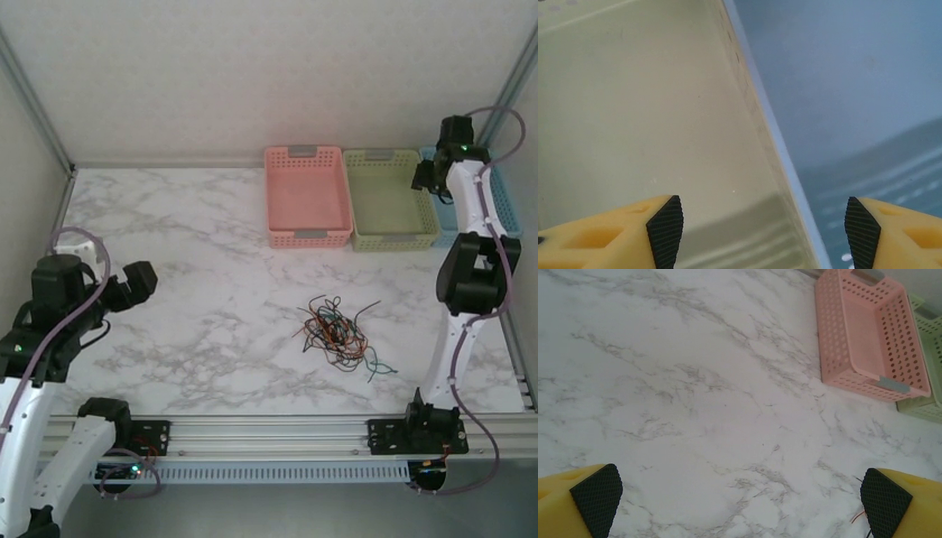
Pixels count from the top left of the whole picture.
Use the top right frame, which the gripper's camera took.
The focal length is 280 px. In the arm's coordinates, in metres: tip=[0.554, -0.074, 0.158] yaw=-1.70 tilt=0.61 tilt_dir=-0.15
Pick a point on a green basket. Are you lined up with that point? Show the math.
Green basket: at (623, 107)
Where the gripper would land if lowered straight down: (762, 170)
Offset right in the image ≈ -0.118 m
Offset up in the image ≈ 0.052 m
Image right, in the arm's axes = (cos(yaw), sin(yaw)) = (cos(-1.70), sin(-1.70)) = (-0.129, -0.992)
Image up, in the arm's axes = (-sin(yaw), cos(yaw)) = (0.992, -0.129)
Move = offset right × image right + offset up × image up = -0.118 × (-0.129, -0.992) + 0.052 × (0.992, -0.129) = (0.067, 0.110) m
Goal = tip + move = (0.554, -0.074) + (0.067, 0.110) = (0.621, 0.036) m
Distance to move = √(0.067² + 0.110²) = 0.129 m
Lined up (within 0.02 m)? 0.129 ≥ 0.02, so no
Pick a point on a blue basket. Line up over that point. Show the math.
Blue basket: at (875, 37)
Where the gripper would land if lowered straight down: (762, 170)
Offset right in the image ≈ 0.100 m
Offset up in the image ≈ 0.116 m
Image right, in the arm's axes = (cos(yaw), sin(yaw)) = (cos(-1.70), sin(-1.70)) = (-0.129, -0.992)
Image up, in the arm's axes = (-sin(yaw), cos(yaw)) = (0.992, -0.129)
Move = offset right × image right + offset up × image up = 0.100 × (-0.129, -0.992) + 0.116 × (0.992, -0.129) = (0.102, -0.114) m
Goal = tip + move = (0.554, -0.074) + (0.102, -0.114) = (0.656, -0.188) m
Distance to move = √(0.102² + (-0.114)²) = 0.153 m
Lined up before moving (within 0.02 m)? 0.153 ≥ 0.02, so no
